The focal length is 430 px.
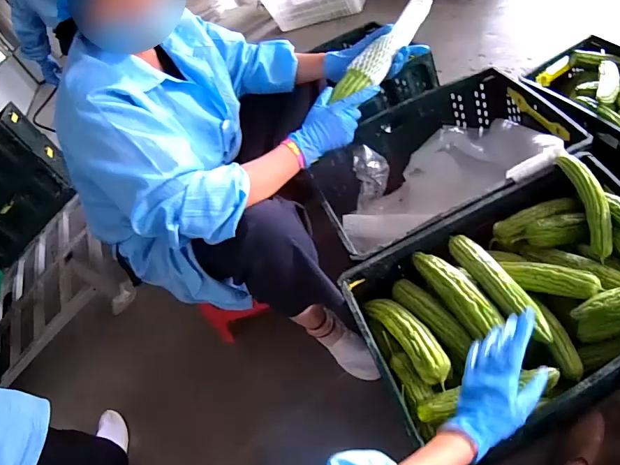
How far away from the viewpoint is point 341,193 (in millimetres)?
1200

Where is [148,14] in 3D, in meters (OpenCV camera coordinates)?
(-0.274, -0.383, 0.633)

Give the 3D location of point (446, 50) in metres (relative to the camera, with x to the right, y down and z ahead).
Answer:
(0.590, -0.842, 1.753)

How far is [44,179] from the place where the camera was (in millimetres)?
1923

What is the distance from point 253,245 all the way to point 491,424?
416mm

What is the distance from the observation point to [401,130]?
1130 millimetres

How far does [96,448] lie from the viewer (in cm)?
94.6

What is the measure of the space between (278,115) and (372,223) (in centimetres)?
36.9

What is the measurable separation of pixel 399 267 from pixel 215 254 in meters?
0.369

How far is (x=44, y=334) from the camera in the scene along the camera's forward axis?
1.459 metres

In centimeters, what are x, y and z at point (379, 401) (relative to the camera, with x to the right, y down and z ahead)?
(16.6, 39.8, 95.5)

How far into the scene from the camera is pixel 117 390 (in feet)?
4.472

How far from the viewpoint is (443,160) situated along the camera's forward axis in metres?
1.168

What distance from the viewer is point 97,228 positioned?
854mm

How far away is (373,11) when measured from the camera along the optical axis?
2390 mm
